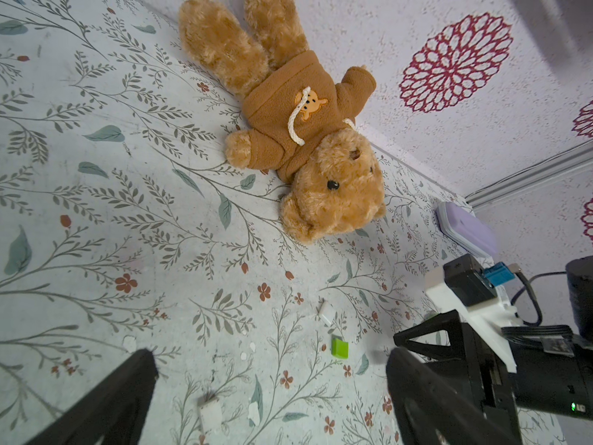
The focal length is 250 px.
Can you tell me which is farther away, point (484,38) or point (303,230)? Return JSON.
=> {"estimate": "point (484,38)"}
Measure the straight-line distance from point (335,272) to point (524,75). (in cm) Return JSON.
=> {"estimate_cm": 52.1}
What is the Euclidean distance between point (484,38) and point (139,102)? (in cm) Return JSON.
=> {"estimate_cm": 53.6}
